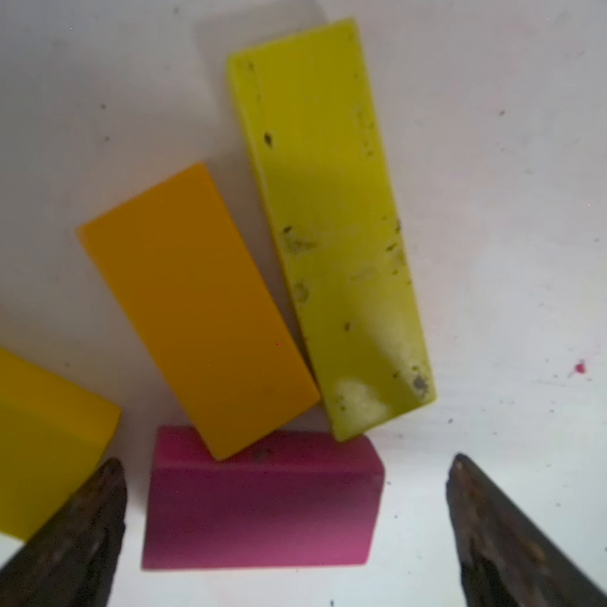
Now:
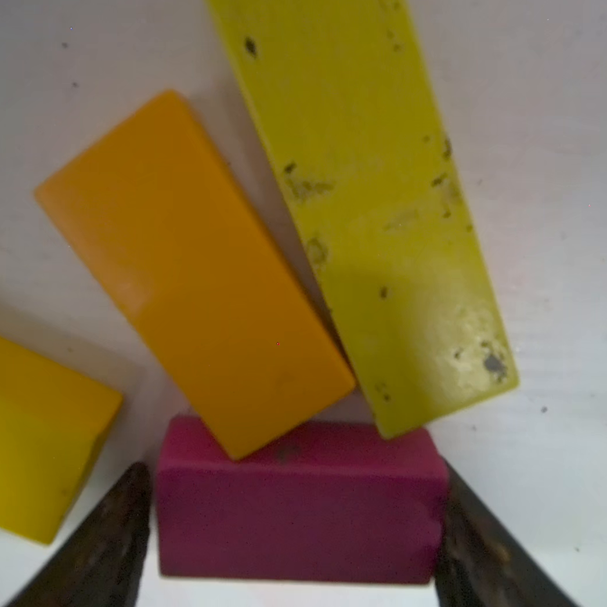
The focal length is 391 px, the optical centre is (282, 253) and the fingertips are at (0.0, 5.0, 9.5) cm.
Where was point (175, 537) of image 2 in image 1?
[160, 531]
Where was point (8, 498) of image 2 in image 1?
[12, 504]
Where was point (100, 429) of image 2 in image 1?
[108, 437]
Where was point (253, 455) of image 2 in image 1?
[235, 457]
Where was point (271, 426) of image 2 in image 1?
[251, 432]
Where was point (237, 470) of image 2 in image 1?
[221, 469]
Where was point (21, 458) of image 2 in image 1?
[32, 461]
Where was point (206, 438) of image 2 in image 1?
[196, 442]
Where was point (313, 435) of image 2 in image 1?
[281, 441]
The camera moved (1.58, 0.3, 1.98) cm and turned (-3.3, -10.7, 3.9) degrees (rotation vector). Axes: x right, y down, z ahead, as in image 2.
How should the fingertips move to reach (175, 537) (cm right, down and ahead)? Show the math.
Same point in image 1: (160, 531)
Lens distortion: small
Without the rotation = (160, 531) rotated by (3.3, 10.7, -3.9) degrees = (256, 494)
Parallax in x = 256 − 175 = 81 px
Pixels from centre = 256 − 282 = -26 px
Depth = (focal length × move right − pixels from centre × move ahead) / parallax = (391 × 1.58 − (-26) × 1.98) / 81 = (617.78 − (-51.48)) / 81 = 669.26 / 81 = 8.3 cm
Right of the camera ≈ -2.3 cm
Down from the camera ≈ 5.6 cm
From the fingertips = (right, down, depth) − fingertips = (-2.3, 5.6, 8.3) − (0.0, 5.0, 9.5) = (-2.3, 0.6, -1.2) cm
Between the fingers? maybe
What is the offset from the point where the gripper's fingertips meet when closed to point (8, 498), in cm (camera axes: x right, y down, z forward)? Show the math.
Same point in image 1: (12, 504)
Lens distortion: small
Without the rotation = (12, 504) rotated by (3.3, 10.7, -3.9) degrees = (129, 465)
Parallax in x = 129 − 8 = 121 px
Pixels from centre = 129 − 282 = -153 px
Depth = (focal length × move right − pixels from centre × move ahead) / parallax = (391 × 1.58 − (-153) × 1.98) / 121 = (617.78 − (-302.94)) / 121 = 920.72 / 121 = 7.6 cm
Right of the camera ≈ -5.3 cm
Down from the camera ≈ 4.5 cm
From the fingertips = (right, down, depth) − fingertips = (-5.3, 4.5, 7.6) − (0.0, 5.0, 9.5) = (-5.3, -0.5, -1.9) cm
Between the fingers? no
